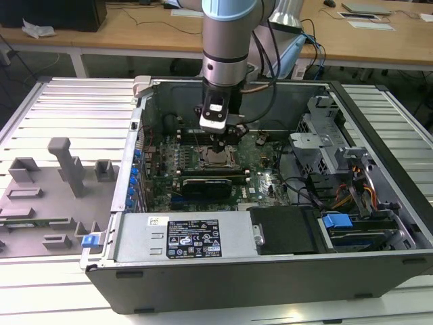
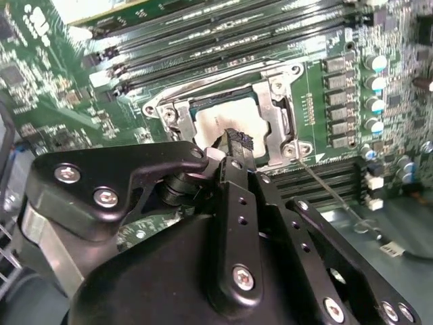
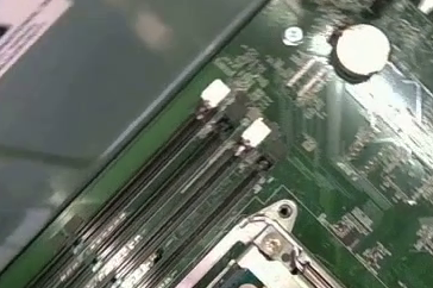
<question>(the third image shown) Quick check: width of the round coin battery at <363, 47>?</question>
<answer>Probably around 23mm.</answer>
